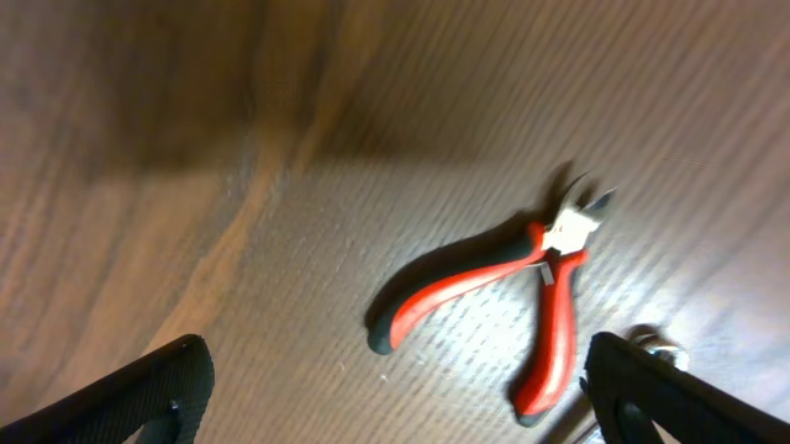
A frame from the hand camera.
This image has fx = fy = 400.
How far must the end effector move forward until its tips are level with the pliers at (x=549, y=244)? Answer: 6.2cm
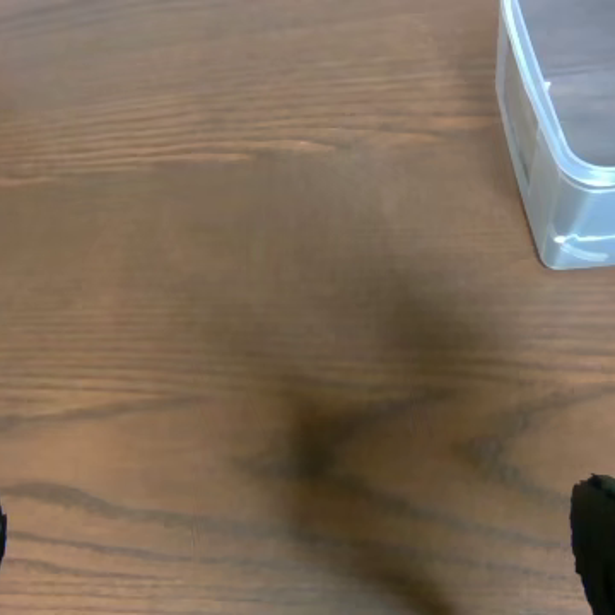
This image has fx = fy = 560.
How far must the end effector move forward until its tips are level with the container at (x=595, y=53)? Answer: 35.0cm
